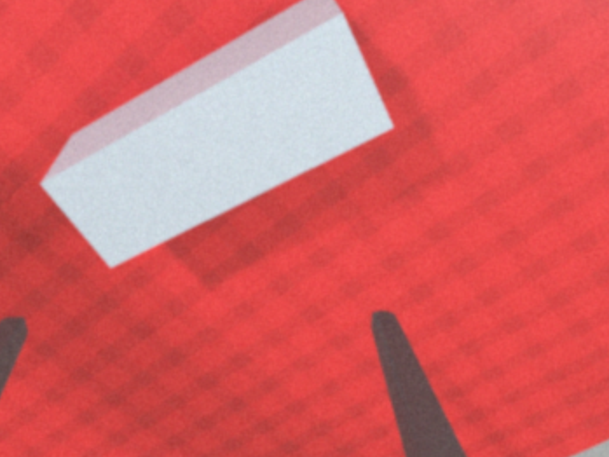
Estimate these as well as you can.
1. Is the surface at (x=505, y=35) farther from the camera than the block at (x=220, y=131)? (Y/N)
Y
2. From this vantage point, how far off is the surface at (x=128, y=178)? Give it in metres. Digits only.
0.225
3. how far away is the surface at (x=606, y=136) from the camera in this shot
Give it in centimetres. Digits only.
29.2
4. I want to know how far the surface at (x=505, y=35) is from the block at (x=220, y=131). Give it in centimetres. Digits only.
13.2
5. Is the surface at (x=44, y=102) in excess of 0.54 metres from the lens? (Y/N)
N
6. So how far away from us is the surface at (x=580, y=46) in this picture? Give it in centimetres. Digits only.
26.8
